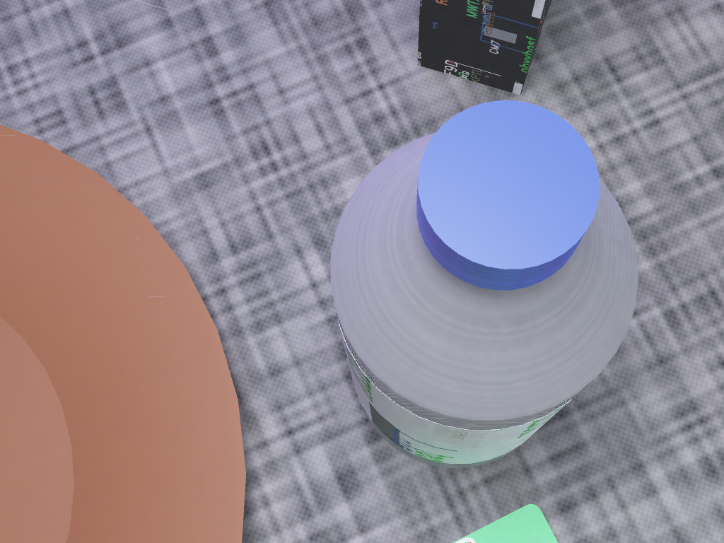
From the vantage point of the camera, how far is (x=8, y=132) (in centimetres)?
32.9

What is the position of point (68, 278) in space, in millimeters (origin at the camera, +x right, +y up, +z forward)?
(-95, -2, 319)

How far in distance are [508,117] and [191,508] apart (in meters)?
0.178

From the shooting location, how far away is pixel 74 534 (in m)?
0.302

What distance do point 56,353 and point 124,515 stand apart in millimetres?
57

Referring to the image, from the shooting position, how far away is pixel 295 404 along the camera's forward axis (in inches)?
12.41

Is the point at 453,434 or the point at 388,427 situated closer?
the point at 453,434

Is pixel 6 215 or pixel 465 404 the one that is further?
pixel 6 215

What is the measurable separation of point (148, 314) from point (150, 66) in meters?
0.096

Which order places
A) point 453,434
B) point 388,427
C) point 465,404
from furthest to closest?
point 388,427 → point 453,434 → point 465,404

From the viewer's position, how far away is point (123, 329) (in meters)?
0.312

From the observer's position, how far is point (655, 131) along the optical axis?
13.28 inches

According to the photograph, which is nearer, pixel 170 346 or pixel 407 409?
pixel 407 409

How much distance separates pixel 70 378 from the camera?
31.4 cm

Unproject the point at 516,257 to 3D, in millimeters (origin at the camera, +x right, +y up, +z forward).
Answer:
(25, 2, 159)

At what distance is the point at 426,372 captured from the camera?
195 millimetres

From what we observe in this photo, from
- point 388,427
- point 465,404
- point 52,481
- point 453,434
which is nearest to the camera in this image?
point 465,404

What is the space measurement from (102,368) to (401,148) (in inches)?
5.65

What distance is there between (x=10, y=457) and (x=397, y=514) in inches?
4.86

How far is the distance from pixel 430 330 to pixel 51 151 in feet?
0.619

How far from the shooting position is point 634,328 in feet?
1.045

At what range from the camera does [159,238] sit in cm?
31.7

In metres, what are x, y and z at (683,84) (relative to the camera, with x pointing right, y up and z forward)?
(0.112, 0.065, 0.342)
